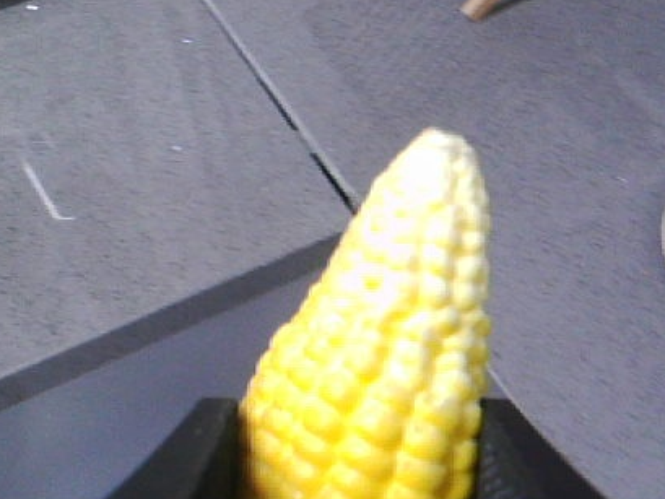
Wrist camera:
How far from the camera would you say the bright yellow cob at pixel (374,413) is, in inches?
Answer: Around 4.2 inches.
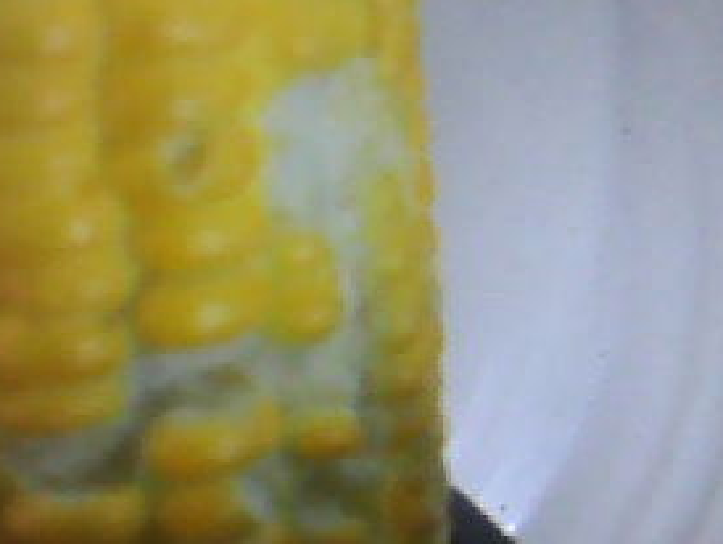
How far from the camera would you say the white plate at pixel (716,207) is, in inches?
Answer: Around 6.3 inches.
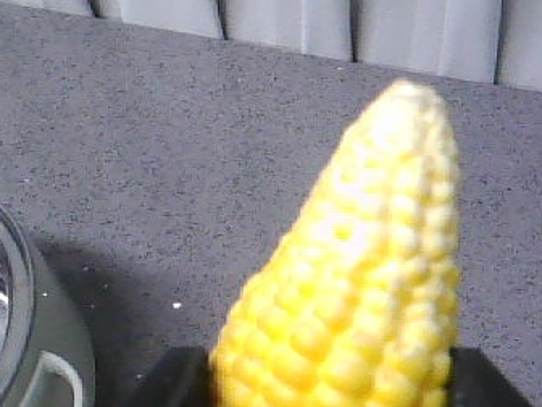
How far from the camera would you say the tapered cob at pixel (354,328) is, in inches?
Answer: Around 3.0 inches.
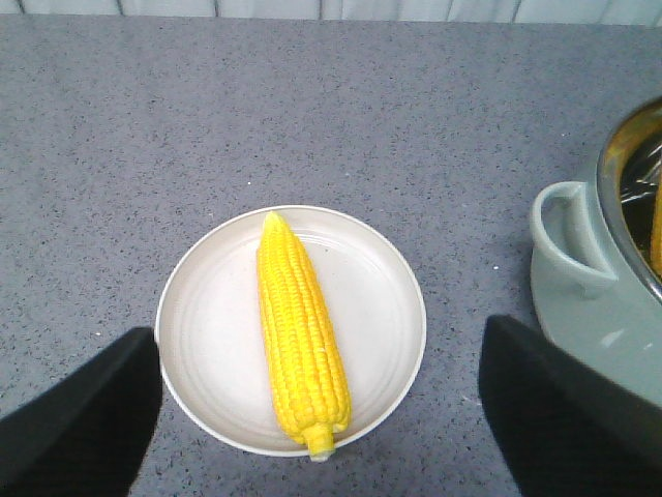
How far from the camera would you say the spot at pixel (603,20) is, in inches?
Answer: Around 25.1 inches.
